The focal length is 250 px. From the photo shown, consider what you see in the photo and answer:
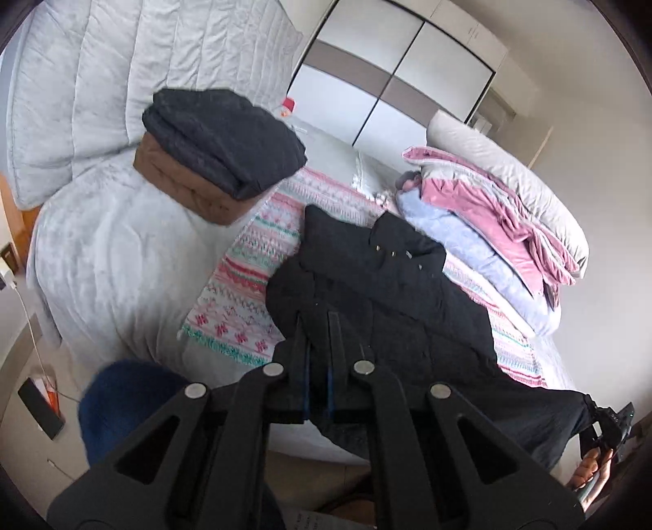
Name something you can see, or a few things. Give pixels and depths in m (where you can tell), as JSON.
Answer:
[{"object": "wardrobe", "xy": [387, 82], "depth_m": 1.833}, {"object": "floor", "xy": [24, 452]}, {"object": "patterned blanket", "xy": [245, 285], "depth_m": 0.370}, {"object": "large black padded coat", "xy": [383, 285]}]

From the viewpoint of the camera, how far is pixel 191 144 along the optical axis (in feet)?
1.181

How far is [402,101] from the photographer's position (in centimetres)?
189.1

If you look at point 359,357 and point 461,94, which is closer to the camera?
point 359,357

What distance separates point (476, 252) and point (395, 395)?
92.8 cm

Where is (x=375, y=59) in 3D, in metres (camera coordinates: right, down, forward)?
(0.528, -1.858, 1.743)

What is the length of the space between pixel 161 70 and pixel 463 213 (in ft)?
3.308

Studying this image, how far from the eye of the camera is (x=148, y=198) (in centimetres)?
38.2

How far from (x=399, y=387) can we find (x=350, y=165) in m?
1.226

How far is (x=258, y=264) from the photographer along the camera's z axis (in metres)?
0.414

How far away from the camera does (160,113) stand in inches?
12.76

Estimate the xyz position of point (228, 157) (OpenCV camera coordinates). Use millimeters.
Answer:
(-145, -165, 365)

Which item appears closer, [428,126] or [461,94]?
[428,126]

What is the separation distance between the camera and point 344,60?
1.797 metres

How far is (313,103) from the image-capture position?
6.673ft

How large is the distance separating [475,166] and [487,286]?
442 millimetres

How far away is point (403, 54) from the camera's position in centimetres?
165.5

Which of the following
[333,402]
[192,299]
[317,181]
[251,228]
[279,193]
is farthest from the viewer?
[317,181]
